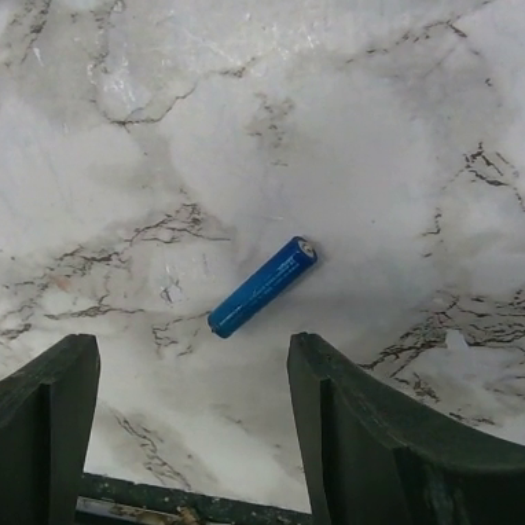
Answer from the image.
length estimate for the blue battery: 4.4 cm
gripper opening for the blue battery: 1.0 cm
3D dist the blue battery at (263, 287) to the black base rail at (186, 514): 12.4 cm
